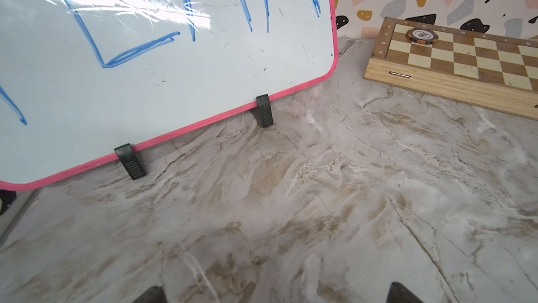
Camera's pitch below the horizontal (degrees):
48
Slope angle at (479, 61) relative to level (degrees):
0
